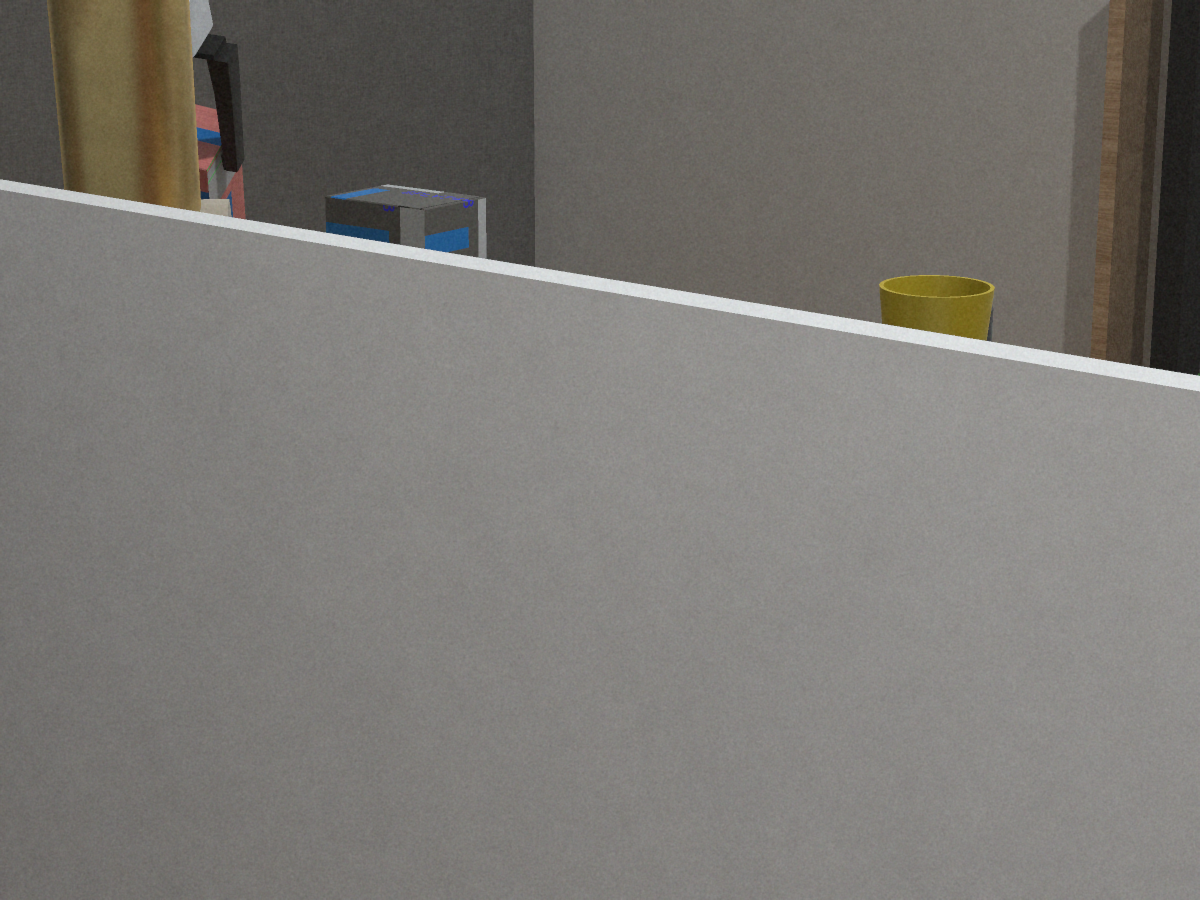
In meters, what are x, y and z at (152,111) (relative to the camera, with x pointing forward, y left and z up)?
(1.359, 0.250, 0.189)

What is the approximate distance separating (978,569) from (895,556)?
3.5 cm

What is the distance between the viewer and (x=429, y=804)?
108.2 centimetres

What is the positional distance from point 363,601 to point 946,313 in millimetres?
714

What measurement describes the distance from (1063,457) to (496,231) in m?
4.846

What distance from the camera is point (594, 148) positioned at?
553.5 cm

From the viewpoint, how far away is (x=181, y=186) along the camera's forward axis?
1.397 meters

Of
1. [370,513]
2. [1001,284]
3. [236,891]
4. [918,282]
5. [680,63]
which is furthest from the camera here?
[680,63]

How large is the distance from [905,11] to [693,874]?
403.8cm

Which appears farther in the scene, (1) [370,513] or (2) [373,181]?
(2) [373,181]

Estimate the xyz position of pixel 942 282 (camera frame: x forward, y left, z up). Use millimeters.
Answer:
(1758, -247, 121)

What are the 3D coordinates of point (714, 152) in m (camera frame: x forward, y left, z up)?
(5.277, -0.248, 0.645)

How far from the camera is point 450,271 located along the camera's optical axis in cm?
100.7

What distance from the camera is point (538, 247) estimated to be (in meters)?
5.728

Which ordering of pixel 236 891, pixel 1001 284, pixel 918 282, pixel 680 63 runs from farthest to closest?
pixel 680 63, pixel 1001 284, pixel 918 282, pixel 236 891

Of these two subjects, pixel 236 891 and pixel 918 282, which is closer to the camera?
pixel 236 891

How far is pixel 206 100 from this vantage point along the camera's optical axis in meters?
4.989

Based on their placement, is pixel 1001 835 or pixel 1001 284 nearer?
pixel 1001 835

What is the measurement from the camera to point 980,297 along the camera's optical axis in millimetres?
1693

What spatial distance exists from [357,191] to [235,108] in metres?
0.235

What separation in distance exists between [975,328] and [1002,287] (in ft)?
10.359

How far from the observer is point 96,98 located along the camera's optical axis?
1.349 metres

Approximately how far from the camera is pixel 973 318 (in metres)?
1.696
